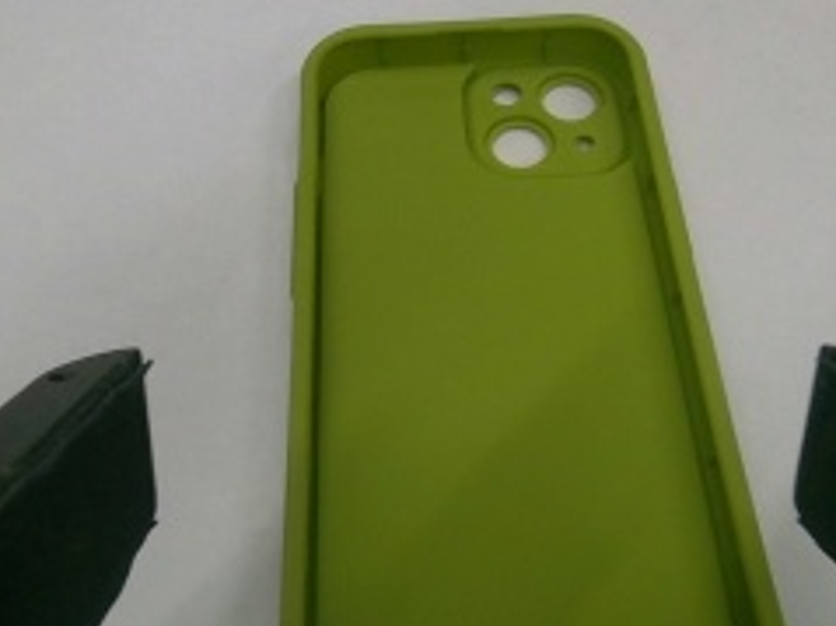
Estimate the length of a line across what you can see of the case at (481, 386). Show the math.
Actual size ≈ 7.7 cm
Edges: (292, 386), (722, 386)
Size in pixels = 722 - 292 = 430 px
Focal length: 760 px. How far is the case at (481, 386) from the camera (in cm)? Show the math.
Depth = focal length × actual size / size in pixels = 760 × 7.7 / 430 = 13.6 cm
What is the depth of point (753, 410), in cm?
14.0
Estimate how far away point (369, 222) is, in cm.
16.2
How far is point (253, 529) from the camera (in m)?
0.14
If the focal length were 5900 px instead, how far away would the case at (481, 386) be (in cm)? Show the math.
Depth = focal length × actual size / size in pixels = 5900 × 7.7 / 430 = 105.7 cm
